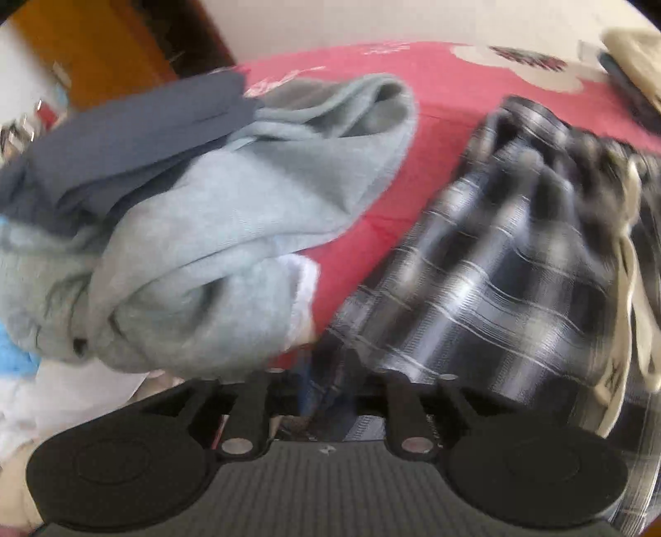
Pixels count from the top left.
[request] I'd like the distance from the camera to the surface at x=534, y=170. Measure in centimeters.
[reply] 17.4 centimeters.
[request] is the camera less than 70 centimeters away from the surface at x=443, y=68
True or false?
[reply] True.
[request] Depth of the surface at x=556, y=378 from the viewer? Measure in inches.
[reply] 4.7 inches.
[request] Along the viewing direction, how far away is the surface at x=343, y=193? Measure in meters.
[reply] 0.182 meters.
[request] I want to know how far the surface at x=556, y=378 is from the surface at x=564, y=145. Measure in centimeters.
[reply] 18.6 centimeters.
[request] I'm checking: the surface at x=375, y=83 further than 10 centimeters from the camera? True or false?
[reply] True.
